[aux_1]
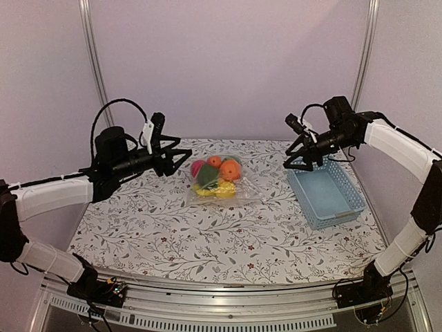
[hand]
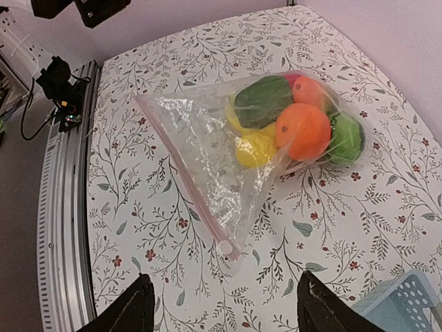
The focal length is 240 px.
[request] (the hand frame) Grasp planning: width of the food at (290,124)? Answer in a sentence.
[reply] I'd put it at 7.2 cm.
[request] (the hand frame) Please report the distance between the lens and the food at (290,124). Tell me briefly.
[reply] 27.4 cm.
